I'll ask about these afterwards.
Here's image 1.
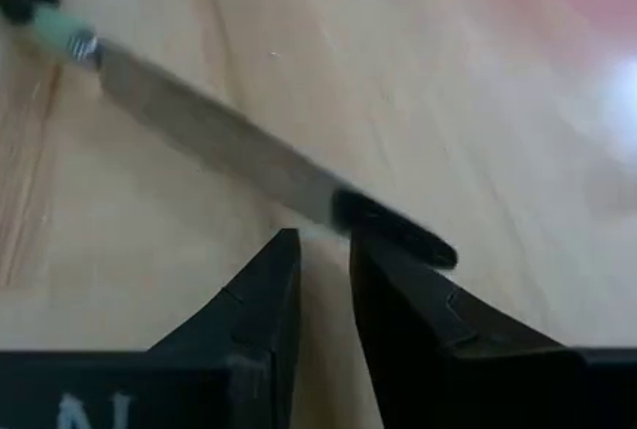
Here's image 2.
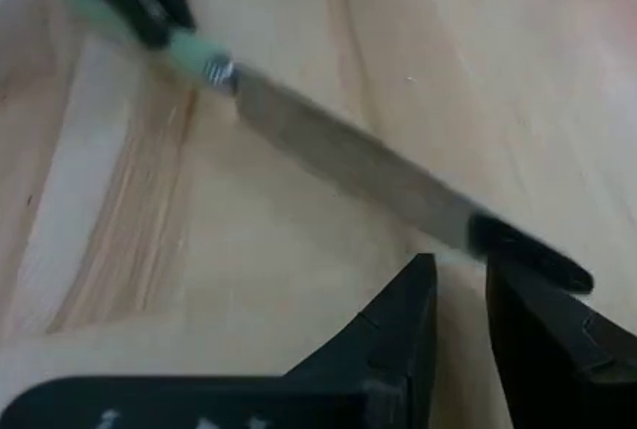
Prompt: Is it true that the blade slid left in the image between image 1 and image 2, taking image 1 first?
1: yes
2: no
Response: 2

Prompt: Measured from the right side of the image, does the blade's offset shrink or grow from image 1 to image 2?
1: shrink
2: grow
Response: 1

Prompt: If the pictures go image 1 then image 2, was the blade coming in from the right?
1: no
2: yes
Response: 1

